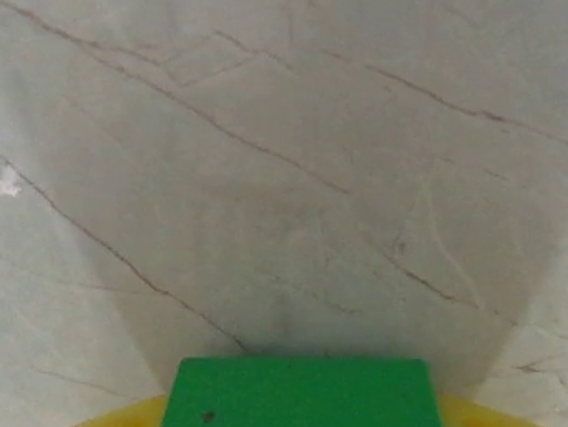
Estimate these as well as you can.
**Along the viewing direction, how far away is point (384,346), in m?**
0.088

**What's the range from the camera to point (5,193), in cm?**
8.5

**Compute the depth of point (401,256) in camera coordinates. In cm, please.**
8.3

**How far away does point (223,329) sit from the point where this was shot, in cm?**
9.0

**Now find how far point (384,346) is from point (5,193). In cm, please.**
5.4

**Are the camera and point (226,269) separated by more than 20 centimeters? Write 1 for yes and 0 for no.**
0

